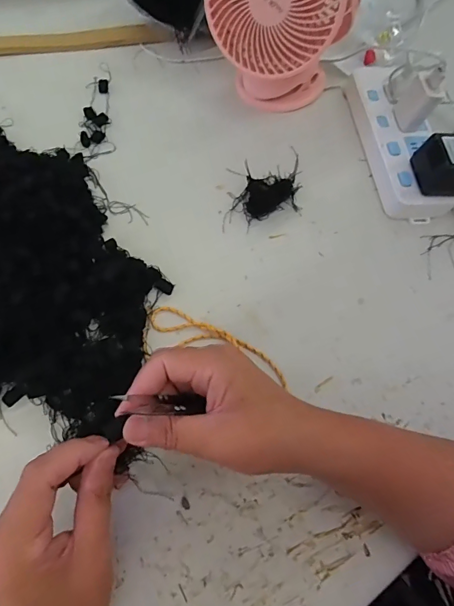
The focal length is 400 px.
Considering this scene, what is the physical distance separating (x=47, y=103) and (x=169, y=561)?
1.625ft

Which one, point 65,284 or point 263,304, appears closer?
point 65,284

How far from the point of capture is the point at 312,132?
489mm

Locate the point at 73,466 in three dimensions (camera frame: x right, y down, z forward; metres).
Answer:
(-0.084, 0.088, 0.214)

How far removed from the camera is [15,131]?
0.425m

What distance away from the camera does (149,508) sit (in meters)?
0.304

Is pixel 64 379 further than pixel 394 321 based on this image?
No

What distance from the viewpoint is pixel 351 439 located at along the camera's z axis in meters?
0.261

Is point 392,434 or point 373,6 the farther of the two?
point 373,6

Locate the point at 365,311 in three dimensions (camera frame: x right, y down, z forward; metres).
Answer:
(0.133, 0.007, 0.399)

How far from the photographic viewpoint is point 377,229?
0.434 meters

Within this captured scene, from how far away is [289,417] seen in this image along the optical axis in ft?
0.808

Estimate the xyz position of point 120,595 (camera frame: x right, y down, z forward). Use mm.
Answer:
(-76, 204, 282)

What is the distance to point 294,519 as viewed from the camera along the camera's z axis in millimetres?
317

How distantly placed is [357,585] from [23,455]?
0.268 m

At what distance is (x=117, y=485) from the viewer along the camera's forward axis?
0.301 meters

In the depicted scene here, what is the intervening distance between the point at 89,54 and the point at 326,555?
0.587 meters

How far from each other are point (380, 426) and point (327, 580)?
12.4 cm

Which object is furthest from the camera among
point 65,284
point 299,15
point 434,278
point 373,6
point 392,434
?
point 373,6

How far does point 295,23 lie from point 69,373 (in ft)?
1.271

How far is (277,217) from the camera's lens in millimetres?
423

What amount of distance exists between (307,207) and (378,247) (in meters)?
0.085

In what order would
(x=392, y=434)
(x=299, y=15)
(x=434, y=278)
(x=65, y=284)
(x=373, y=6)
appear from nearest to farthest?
(x=392, y=434) → (x=65, y=284) → (x=299, y=15) → (x=434, y=278) → (x=373, y=6)
